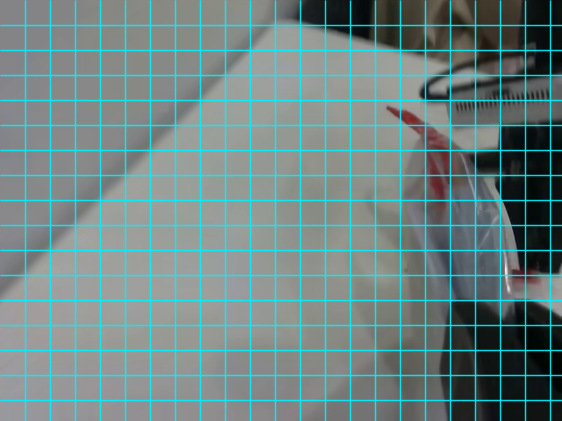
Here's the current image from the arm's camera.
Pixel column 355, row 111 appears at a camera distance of 571 millimeters.
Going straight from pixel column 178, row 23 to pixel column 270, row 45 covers 162 millimeters.
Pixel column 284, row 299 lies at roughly 362 millimeters from the camera.
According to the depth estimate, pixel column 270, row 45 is 664 millimeters from the camera.
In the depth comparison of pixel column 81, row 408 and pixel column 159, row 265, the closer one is pixel column 81, row 408.
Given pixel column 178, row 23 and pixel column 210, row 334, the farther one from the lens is pixel column 178, row 23.
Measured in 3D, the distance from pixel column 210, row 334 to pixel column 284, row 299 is 57 millimeters.
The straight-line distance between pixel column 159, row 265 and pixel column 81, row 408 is 110 millimeters.
